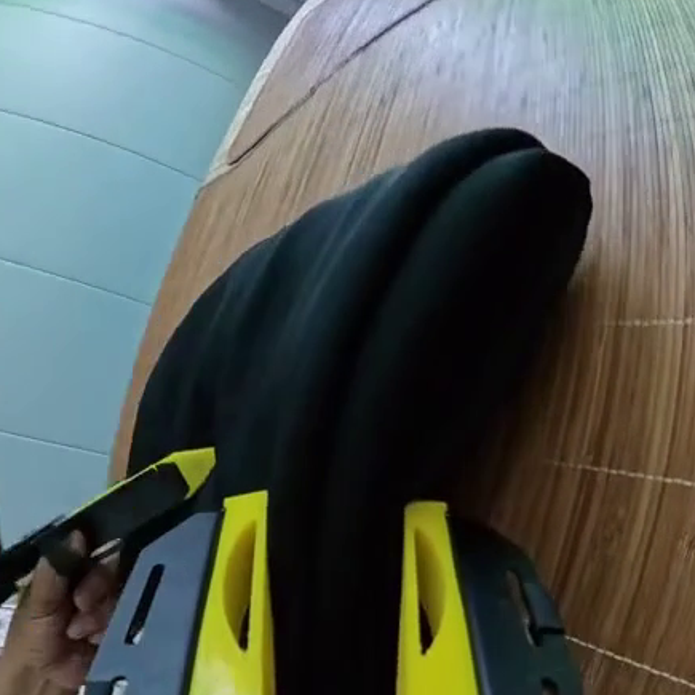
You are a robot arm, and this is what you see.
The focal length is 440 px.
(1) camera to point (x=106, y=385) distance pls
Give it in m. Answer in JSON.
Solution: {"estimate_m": 1.76}
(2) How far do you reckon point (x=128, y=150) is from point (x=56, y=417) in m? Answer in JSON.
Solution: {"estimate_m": 1.23}
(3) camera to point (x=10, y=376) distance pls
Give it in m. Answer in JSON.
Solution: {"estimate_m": 1.54}
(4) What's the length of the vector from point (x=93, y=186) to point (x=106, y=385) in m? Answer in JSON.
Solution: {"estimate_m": 0.89}
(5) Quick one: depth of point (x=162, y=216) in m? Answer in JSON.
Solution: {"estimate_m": 1.97}
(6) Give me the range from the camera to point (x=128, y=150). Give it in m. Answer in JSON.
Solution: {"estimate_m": 1.90}
